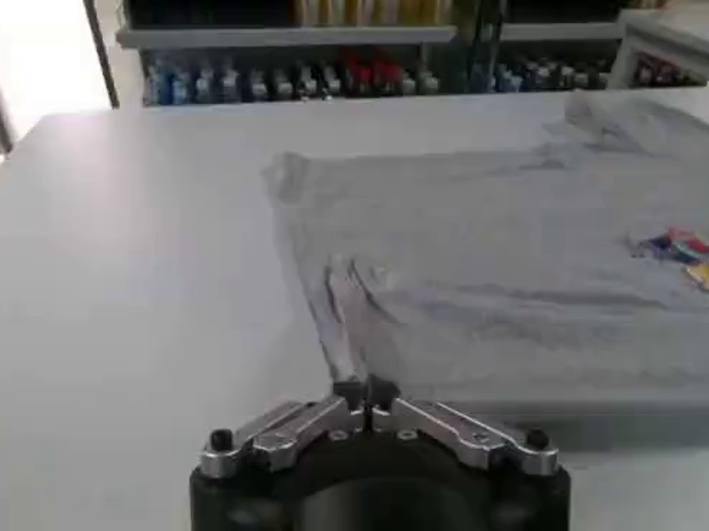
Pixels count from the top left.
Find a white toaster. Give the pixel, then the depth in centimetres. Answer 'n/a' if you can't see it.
n/a
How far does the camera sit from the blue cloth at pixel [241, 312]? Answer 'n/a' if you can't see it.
n/a
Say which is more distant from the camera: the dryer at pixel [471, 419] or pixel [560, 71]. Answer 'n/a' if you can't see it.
n/a
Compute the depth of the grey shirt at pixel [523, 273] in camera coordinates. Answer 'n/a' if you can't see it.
~33.0 cm
